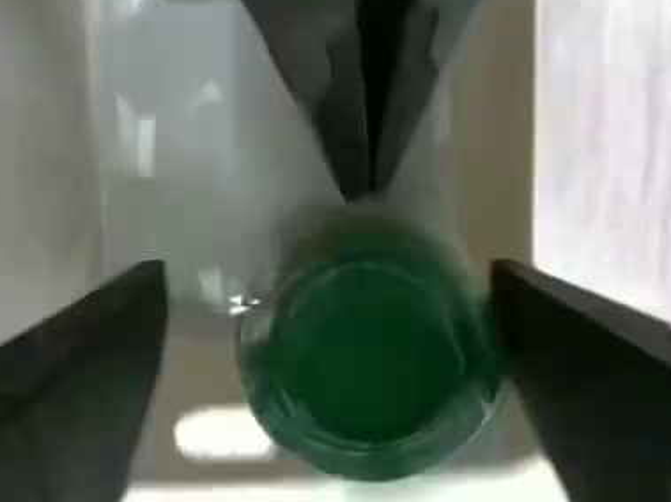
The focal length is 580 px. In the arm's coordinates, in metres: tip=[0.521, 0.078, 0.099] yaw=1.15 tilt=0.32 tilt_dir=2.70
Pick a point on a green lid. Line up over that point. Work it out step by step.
Green lid: pixel (367, 352)
Spot straight below the gripper: (327, 284)
Gap right in the picture ≈ 0.007 m
Gap up in the picture ≈ -0.011 m
Picture right, in the arm's axes = (cos(yaw), sin(yaw)) = (cos(1.15), sin(1.15)) = (0.408, 0.913)
Picture up, in the arm's axes = (-sin(yaw), cos(yaw)) = (-0.913, 0.408)
Move = gap right × picture right + gap up × picture up = 0.007 × (0.408, 0.913) + (-0.011) × (-0.913, 0.408) = (0.013, 0.002) m
Target = tip + move = (0.521, 0.078) + (0.013, 0.002) = (0.534, 0.080) m
Length of the move = √(0.013² + 0.002²) = 0.013 m
Lined up before the move (within 0.02 m)? 0.013 < 0.02, so yes
